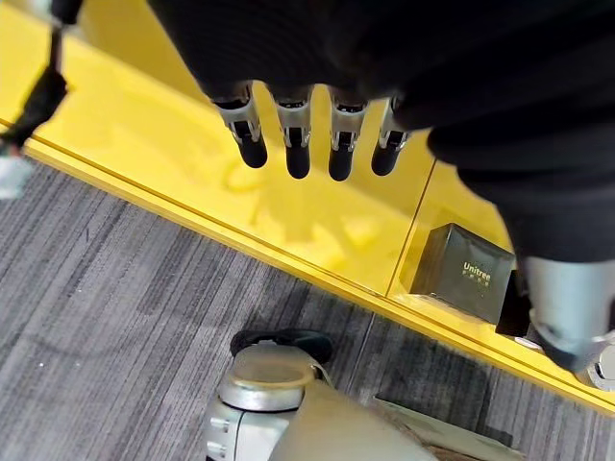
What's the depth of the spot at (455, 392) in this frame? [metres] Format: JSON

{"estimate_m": 0.619}

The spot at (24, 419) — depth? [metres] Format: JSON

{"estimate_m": 0.447}

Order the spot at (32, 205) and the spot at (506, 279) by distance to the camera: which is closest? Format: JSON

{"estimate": "spot at (506, 279)"}

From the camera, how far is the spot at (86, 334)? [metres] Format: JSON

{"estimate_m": 0.483}

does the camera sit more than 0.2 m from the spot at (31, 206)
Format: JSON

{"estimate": true}

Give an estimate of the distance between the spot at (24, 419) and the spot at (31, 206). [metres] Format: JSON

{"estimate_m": 0.331}

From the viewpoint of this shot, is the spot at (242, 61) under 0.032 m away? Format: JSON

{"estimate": false}

